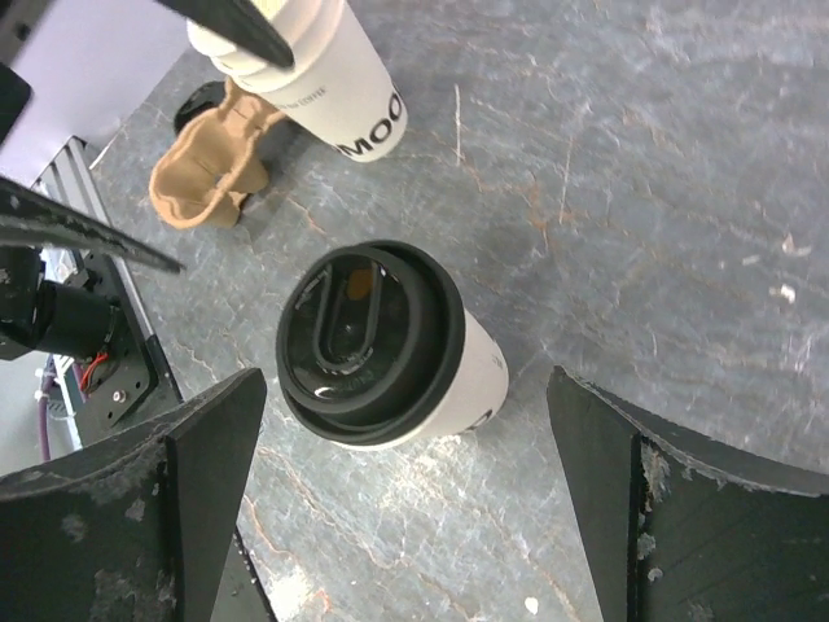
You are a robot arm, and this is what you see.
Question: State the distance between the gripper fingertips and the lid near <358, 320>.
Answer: 2.6 inches

